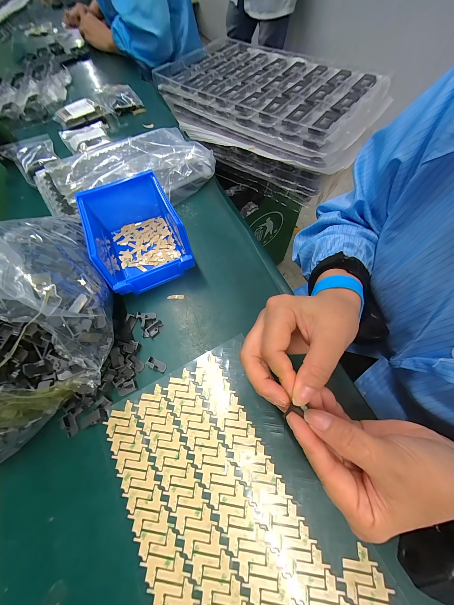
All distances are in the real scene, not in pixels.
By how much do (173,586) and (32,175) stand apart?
1.886ft

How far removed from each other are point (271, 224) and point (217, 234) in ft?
1.75

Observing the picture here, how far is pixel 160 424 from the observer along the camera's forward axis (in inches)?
8.98

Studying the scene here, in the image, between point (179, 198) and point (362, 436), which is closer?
point (362, 436)

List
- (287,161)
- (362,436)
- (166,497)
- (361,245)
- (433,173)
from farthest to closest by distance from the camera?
1. (287,161)
2. (361,245)
3. (166,497)
4. (433,173)
5. (362,436)

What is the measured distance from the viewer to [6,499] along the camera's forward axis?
212mm

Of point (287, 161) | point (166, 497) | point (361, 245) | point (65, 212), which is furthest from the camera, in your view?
point (287, 161)

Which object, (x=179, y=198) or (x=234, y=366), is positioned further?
(x=179, y=198)

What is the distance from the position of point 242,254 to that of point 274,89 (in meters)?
0.47

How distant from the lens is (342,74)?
515 millimetres

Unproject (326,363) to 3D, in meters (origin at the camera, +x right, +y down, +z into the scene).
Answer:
(0.067, 0.041, 0.150)

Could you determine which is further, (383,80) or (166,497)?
(383,80)

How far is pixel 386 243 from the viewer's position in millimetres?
234

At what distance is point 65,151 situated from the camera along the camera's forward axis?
0.44 m

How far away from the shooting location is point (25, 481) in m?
0.21

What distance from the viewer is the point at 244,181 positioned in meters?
0.59

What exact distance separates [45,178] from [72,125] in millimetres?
186

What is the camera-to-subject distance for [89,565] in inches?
7.21

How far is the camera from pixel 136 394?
9.51 inches

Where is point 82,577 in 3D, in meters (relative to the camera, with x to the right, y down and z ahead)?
(-0.117, 0.223, 0.180)

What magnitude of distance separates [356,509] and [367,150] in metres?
0.33

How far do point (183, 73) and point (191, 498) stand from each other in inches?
32.53

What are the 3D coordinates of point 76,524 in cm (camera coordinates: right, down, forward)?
(-13.2, 19.5, 19.6)
